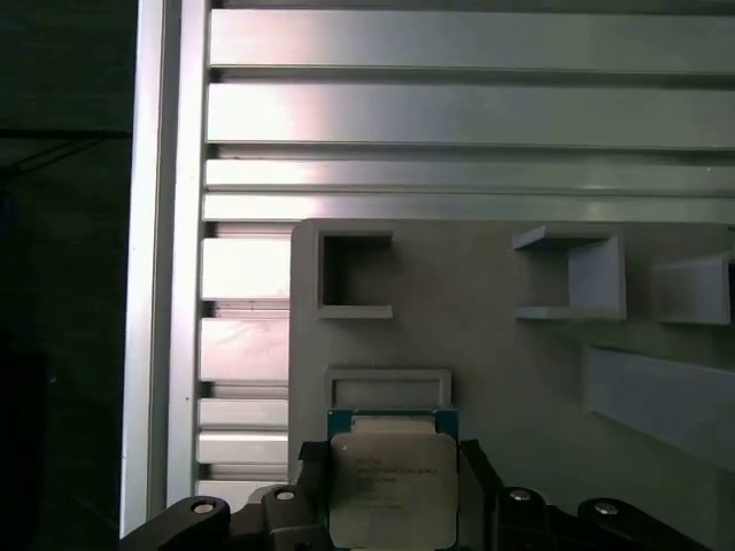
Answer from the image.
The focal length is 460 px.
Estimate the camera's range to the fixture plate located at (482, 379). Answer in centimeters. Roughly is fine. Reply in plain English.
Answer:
Around 22 centimetres.
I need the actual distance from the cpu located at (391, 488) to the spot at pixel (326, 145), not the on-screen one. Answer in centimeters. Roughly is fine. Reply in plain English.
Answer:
16 centimetres or so.
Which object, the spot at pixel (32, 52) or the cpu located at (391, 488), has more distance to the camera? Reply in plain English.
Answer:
The spot at pixel (32, 52), it's more distant.
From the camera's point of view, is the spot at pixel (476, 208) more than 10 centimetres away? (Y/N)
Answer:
Y
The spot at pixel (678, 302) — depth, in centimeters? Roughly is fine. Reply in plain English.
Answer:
Looks like 21 centimetres.
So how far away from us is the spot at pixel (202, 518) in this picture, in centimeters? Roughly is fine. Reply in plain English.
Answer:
Estimated at 10 centimetres.
